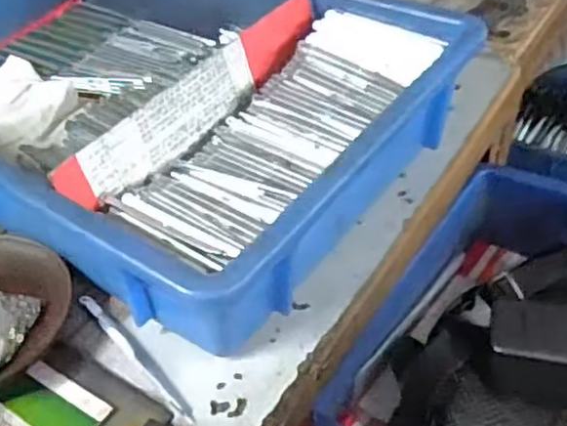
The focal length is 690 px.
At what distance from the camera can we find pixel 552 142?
1.456 m

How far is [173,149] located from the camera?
438 mm

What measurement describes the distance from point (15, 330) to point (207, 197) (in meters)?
0.131

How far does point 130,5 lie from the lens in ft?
2.147

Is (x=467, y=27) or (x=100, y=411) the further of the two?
(x=467, y=27)

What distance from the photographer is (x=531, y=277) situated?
0.562m

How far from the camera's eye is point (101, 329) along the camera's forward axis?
385mm

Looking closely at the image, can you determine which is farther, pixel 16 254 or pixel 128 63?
pixel 128 63

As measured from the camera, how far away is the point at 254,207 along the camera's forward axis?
39.8 centimetres

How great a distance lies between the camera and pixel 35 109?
0.526m

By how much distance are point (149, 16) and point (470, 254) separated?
36.1cm

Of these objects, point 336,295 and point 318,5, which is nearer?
point 336,295

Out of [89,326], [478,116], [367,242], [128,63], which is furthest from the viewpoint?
[128,63]

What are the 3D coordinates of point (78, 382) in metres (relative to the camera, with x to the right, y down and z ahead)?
(-0.110, 0.091, 0.360)

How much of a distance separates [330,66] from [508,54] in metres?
0.194

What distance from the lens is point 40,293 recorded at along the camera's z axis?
39.2 cm

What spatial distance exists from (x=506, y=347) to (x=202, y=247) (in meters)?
0.236

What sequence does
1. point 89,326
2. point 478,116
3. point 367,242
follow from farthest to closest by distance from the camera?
point 478,116
point 367,242
point 89,326

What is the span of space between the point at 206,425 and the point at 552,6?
0.515 metres

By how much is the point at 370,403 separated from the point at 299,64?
0.241 metres

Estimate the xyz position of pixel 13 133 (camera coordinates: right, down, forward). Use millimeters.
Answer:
(-202, -59, 508)

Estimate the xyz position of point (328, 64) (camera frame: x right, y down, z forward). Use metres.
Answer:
(0.030, -0.100, 0.477)

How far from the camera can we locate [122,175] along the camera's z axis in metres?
0.411
